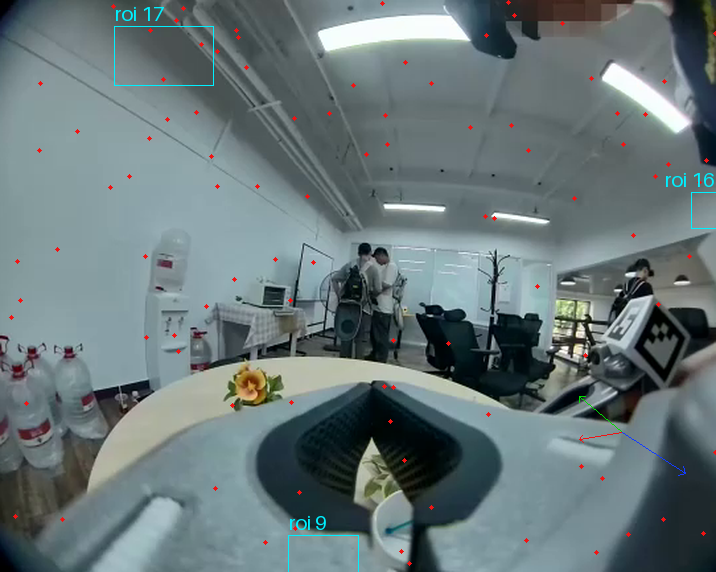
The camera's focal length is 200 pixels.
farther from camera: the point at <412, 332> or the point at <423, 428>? The point at <412, 332>.
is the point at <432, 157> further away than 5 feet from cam Yes.
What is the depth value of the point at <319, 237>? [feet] Around 13.2 feet.
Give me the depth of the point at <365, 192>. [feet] Around 15.1 feet.
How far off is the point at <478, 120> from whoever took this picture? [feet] Around 6.9 feet.
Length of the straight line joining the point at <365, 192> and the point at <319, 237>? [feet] Around 5.6 feet.
